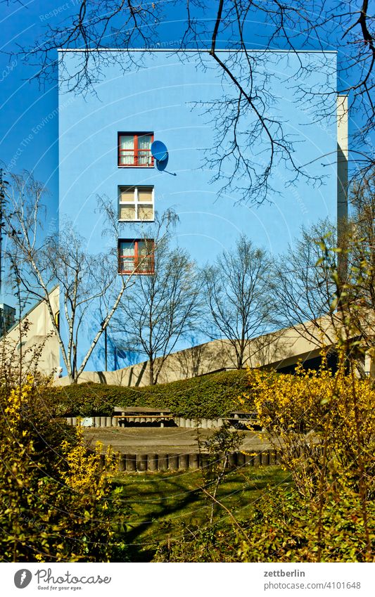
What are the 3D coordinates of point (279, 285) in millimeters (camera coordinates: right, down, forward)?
(1459, -200, 8422)

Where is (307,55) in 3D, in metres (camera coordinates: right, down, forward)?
(0.97, -1.96, 4.30)

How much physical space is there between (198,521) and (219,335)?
20.6 feet

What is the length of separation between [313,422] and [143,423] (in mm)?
6723

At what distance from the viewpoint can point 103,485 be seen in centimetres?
287

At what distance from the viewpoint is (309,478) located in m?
3.51

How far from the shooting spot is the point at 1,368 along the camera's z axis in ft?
13.3

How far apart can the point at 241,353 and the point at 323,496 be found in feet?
19.5

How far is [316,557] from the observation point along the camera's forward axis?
2223 mm

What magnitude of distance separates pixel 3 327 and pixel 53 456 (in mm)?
1045

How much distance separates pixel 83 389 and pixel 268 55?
6.46 m

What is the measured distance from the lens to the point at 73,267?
8.95 metres

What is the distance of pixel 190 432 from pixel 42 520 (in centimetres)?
718

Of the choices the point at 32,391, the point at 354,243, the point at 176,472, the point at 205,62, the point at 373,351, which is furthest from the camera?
the point at 176,472

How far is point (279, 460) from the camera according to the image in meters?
4.70

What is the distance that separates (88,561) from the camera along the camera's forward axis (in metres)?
2.48

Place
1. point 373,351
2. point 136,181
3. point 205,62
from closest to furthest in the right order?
1. point 373,351
2. point 205,62
3. point 136,181

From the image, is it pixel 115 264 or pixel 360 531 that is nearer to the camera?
pixel 360 531

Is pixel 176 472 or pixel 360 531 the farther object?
pixel 176 472

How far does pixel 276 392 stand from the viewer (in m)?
4.11

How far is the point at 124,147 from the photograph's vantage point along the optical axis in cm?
960

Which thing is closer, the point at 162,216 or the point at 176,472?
the point at 176,472

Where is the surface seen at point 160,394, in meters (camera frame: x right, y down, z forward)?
(-0.51, 1.84, 10.23)
